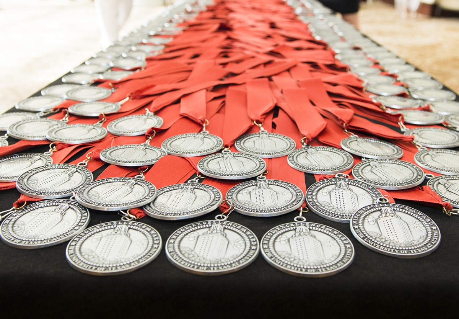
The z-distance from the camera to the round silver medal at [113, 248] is 42.7 centimetres.
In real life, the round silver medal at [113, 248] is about 6.4 centimetres long.
